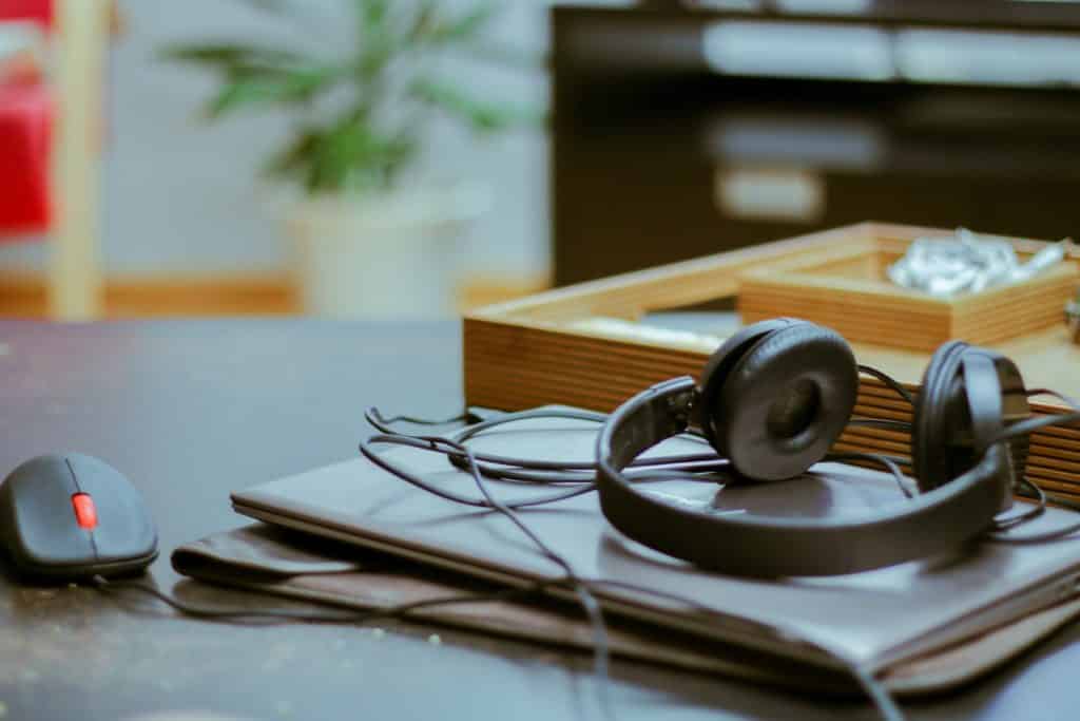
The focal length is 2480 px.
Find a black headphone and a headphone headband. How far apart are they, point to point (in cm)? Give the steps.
Black headphone: at (797, 432), depth ≈ 104.4 cm
Headphone headband: at (768, 532), depth ≈ 93.1 cm
Difference in the image plane ≈ 4.1 cm
Depth difference = 104.4 - 93.1 = 11.3 cm
Straight-line distance = sqrt(difference in the image plane^2 + depth difference^2) = sqrt(4.1^2 + 11.3^2) = 12.0 cm
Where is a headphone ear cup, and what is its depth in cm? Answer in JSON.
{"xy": [785, 401], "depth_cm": 103.6}
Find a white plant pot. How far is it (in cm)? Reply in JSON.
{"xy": [384, 252], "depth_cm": 354.5}
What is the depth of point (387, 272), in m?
3.560
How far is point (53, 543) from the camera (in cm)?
99.6
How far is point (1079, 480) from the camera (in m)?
1.064
